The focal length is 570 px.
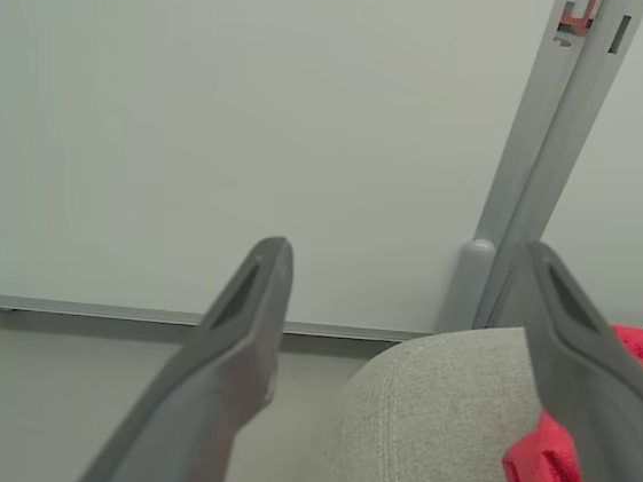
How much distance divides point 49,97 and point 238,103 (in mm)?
170

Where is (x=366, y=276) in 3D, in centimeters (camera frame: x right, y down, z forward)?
(5.3, 4.1, 65.0)

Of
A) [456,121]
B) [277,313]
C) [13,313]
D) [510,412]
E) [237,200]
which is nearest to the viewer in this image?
[277,313]

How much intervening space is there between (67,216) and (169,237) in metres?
0.104

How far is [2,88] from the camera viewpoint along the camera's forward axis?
1.725 ft

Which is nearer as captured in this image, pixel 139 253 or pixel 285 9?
pixel 285 9

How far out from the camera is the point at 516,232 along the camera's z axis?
0.610m

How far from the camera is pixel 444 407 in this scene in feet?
1.021

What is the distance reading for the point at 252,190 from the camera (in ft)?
1.916

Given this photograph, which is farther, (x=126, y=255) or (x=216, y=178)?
(x=126, y=255)

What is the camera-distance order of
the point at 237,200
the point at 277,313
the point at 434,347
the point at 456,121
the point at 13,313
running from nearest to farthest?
1. the point at 277,313
2. the point at 434,347
3. the point at 456,121
4. the point at 237,200
5. the point at 13,313

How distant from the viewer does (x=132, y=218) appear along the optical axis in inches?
24.00

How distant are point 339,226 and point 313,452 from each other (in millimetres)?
280

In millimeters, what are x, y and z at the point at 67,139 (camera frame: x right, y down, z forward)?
(-240, -97, 554)

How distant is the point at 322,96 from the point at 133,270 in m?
0.299

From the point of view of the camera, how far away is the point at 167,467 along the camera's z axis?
0.070 meters

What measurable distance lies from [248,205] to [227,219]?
28 millimetres

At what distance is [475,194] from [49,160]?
42.7 centimetres

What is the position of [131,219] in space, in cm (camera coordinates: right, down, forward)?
(-19.7, -2.3, 61.0)

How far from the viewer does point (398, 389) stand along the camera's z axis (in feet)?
1.095

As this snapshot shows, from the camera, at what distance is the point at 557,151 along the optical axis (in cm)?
54.8

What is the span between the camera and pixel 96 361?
2.378ft

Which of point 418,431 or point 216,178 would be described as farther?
point 216,178
